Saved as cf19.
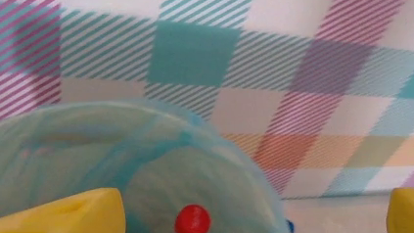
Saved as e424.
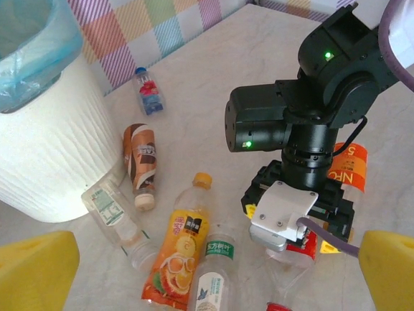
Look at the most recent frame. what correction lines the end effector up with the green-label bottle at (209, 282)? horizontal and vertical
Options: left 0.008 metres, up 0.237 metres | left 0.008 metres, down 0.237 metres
left 0.008 metres, down 0.237 metres
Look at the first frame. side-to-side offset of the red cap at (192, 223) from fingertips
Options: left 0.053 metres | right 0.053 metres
left 0.053 metres
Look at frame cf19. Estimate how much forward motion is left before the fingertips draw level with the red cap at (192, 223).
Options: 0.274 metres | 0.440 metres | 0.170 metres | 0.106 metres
0.170 metres
